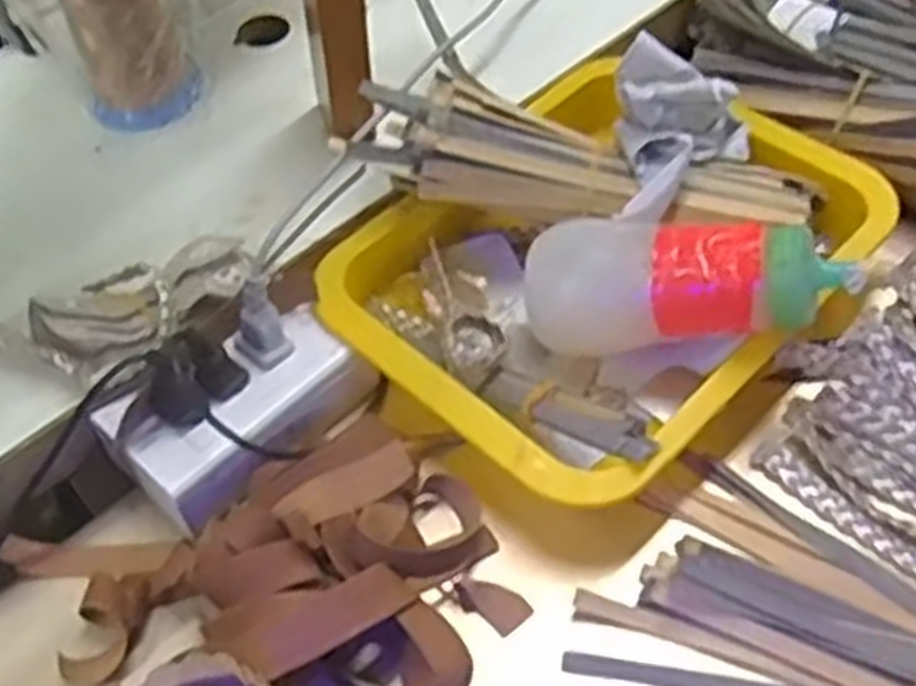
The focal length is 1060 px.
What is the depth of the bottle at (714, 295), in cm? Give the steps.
Endpoints: (524, 286), (859, 286)
Physical span ≈ 15.5 cm
Span in pixels = 859 - 524 = 335 px
Distance from the camera = focal length × physical span / span in pixels = 1060 × 15.5 / 335 = 49.0 cm
